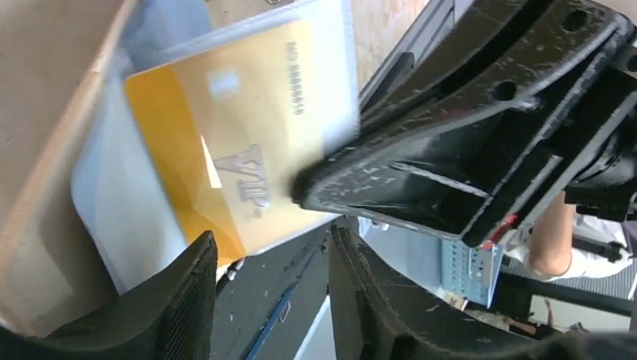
Need depth of the spot at pixel (287, 238) from the camera. Report lengths in inches. Reply in plain English.

The spot at pixel (287, 238) sits 7.2 inches from the camera.

need distance the spot at pixel (271, 333) to the spot at pixel (287, 238)
Report lengths in inches. Reply in plain English.

The distance separating the spot at pixel (271, 333) and the spot at pixel (287, 238) is roughly 6.2 inches.

Please report the distance between the lens and the spot at pixel (593, 135). Report lengths in inches. Reply in plain English.

In camera coordinates, the spot at pixel (593, 135) has a depth of 7.4 inches.

what depth is the spot at pixel (81, 28) at
Report lengths in inches. Reply in plain English.

From the viewpoint of this photo, the spot at pixel (81, 28) is 6.3 inches away.

Ranking the spot at pixel (419, 89) and the spot at pixel (443, 17) by distance from the camera, which comes out farther? Reply in plain English.

Given the spot at pixel (419, 89) and the spot at pixel (443, 17), the farther one from the lens is the spot at pixel (443, 17).

how about the spot at pixel (57, 67), is it farther than 10 inches from the camera

No

Give me the depth of the spot at pixel (271, 333). Report lengths in inches. Reply in plain English.

Along the camera's viewing axis, the spot at pixel (271, 333) is 12.5 inches out.

